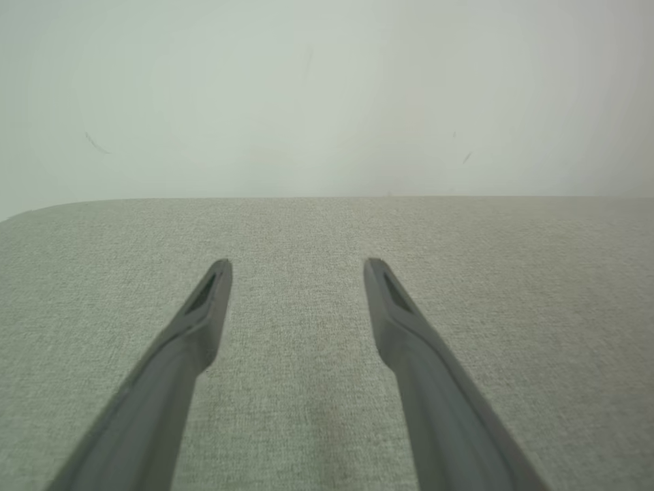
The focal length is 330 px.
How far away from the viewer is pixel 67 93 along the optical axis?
408mm

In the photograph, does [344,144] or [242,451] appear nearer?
[242,451]

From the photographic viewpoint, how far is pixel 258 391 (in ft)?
0.481

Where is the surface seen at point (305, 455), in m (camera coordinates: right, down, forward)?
(-0.008, 0.084, 0.126)

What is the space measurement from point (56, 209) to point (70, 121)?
178mm

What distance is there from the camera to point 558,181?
1.932 feet

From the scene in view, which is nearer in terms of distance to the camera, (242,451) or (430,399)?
(430,399)

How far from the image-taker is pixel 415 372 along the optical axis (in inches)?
2.71

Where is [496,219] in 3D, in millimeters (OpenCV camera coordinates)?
(158, -24, 326)

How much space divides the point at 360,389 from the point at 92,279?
0.189 metres

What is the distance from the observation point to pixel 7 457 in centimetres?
11.1

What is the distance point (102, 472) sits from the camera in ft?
0.155

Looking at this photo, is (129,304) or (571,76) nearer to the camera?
(129,304)

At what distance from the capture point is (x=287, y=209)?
1.056 ft

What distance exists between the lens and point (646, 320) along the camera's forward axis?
0.686ft

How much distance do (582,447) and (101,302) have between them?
0.256 meters

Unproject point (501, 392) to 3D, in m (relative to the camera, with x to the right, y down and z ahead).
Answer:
(0.081, 0.069, 0.157)

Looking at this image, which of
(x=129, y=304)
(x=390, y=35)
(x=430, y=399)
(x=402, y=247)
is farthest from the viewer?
(x=390, y=35)

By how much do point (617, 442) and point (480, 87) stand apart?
18.91 inches

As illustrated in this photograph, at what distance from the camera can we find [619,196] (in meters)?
0.619

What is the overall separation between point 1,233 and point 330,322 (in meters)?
0.322

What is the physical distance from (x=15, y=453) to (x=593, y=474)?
23.4cm

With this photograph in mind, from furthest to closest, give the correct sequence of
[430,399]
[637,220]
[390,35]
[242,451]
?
[390,35]
[637,220]
[242,451]
[430,399]
